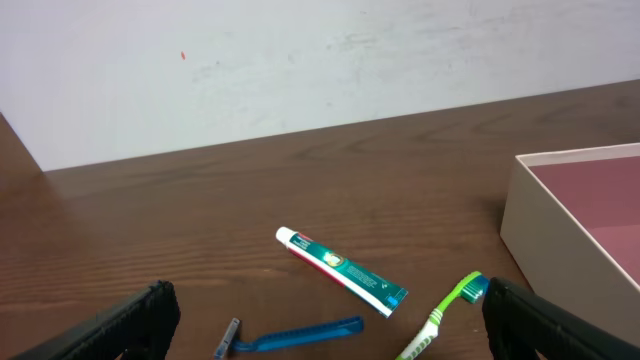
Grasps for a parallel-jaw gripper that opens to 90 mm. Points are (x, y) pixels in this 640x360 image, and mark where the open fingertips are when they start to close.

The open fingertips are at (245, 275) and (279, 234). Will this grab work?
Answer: No

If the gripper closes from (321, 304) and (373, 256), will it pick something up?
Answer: Yes

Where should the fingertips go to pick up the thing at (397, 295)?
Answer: [[322, 300], [349, 251]]

